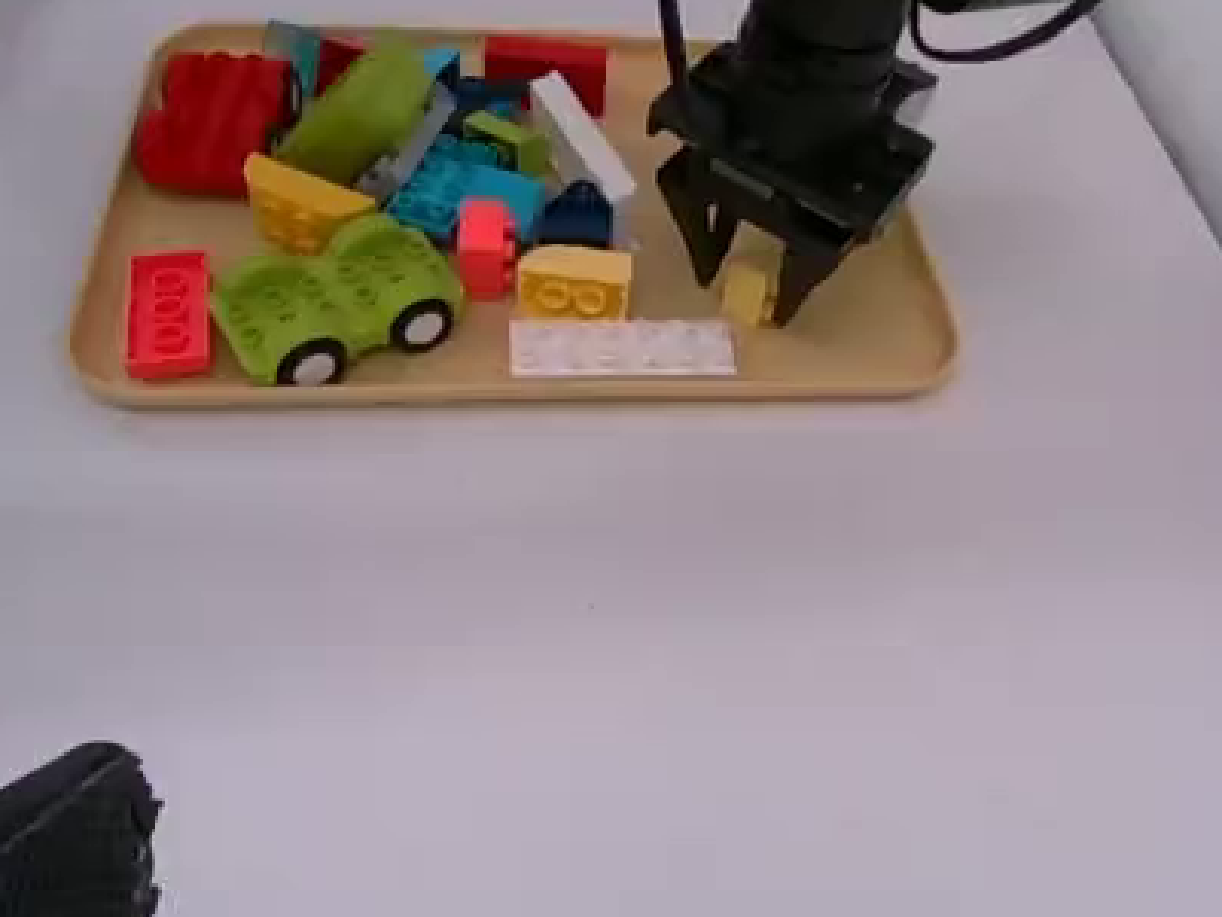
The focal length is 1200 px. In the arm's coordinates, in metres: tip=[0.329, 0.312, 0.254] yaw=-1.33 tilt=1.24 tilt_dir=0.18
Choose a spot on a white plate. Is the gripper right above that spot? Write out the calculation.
White plate: pixel (620, 351)
Spot straight below the gripper: below the image
Offset right in the image ≈ -0.003 m
Offset up in the image ≈ 0.324 m
Image right, in the arm's axes = (cos(yaw), sin(yaw)) = (cos(-1.33), sin(-1.33)) = (0.238, -0.971)
Image up, in the arm's axes = (-sin(yaw), cos(yaw)) = (0.971, 0.238)
Move = offset right × image right + offset up × image up = -0.003 × (0.238, -0.971) + 0.324 × (0.971, 0.238) = (0.314, 0.080) m
New position = tip + move = (0.329, 0.312) + (0.314, 0.080) = (0.643, 0.392) m
Length of the move = √(0.314² + 0.080²) = 0.324 m
Lined up (within 0.02 m)? 0.324 ≥ 0.02, so no
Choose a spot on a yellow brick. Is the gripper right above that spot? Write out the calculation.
Yellow brick: pixel (571, 281)
Spot straight below the gripper: below the image
Offset right in the image ≈ -0.026 m
Offset up in the image ≈ 0.350 m
Image right, in the arm's axes = (cos(yaw), sin(yaw)) = (cos(-1.33), sin(-1.33)) = (0.238, -0.971)
Image up, in the arm's axes = (-sin(yaw), cos(yaw)) = (0.971, 0.238)
Move = offset right × image right + offset up × image up = -0.026 × (0.238, -0.971) + 0.350 × (0.971, 0.238) = (0.334, 0.109) m
New position = tip + move = (0.329, 0.312) + (0.334, 0.109) = (0.663, 0.421) m
Length of the move = √(0.334² + 0.109²) = 0.351 m
Lined up (within 0.02 m)? 0.351 ≥ 0.02, so no
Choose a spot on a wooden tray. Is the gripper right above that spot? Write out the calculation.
Wooden tray: pixel (294, 400)
Spot straight below the gripper: below the image
Offset right in the image ≈ -0.130 m
Offset up in the image ≈ 0.285 m
Image right, in the arm's axes = (cos(yaw), sin(yaw)) = (cos(-1.33), sin(-1.33)) = (0.238, -0.971)
Image up, in the arm's axes = (-sin(yaw), cos(yaw)) = (0.971, 0.238)
Move = offset right × image right + offset up × image up = -0.130 × (0.238, -0.971) + 0.285 × (0.971, 0.238) = (0.246, 0.194) m
New position = tip + move = (0.329, 0.312) + (0.246, 0.194) = (0.575, 0.506) m
Length of the move = √(0.246² + 0.194²) = 0.313 m
Lined up (within 0.02 m)? 0.313 ≥ 0.02, so no
